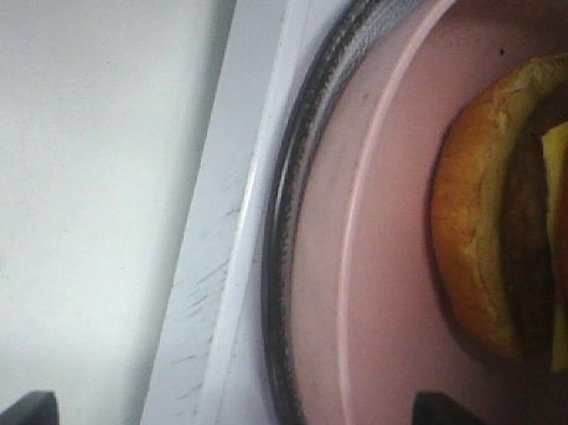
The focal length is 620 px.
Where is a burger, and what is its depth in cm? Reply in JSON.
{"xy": [533, 186], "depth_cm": 18.9}
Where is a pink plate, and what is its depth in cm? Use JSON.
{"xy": [375, 337], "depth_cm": 21.1}
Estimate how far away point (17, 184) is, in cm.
18.7
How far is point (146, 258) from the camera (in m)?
0.215
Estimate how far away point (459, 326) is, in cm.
23.6
